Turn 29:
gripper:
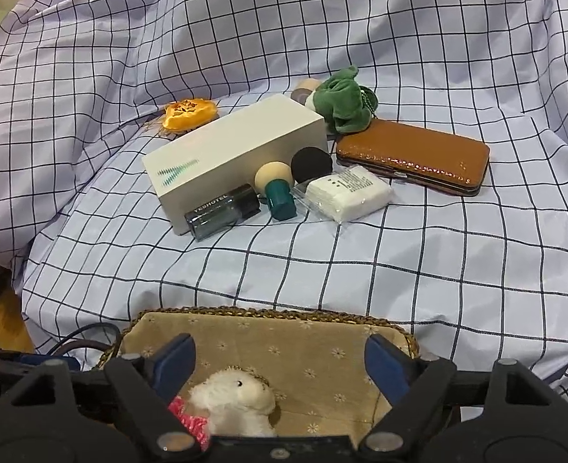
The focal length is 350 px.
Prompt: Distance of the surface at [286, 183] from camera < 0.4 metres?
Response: yes

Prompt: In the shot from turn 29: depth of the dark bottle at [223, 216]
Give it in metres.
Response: 0.321

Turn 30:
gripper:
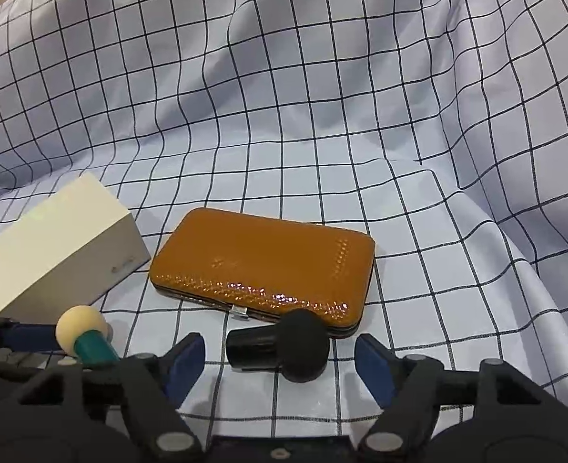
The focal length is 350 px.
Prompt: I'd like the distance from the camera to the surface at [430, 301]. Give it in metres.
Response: 0.215

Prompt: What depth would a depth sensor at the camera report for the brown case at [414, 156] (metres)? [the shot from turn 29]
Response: 0.318

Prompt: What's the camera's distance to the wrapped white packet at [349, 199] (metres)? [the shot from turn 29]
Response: 0.280

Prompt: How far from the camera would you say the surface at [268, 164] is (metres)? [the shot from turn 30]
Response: 0.349

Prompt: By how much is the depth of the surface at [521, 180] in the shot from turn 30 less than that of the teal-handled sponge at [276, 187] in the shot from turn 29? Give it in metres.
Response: 0.117

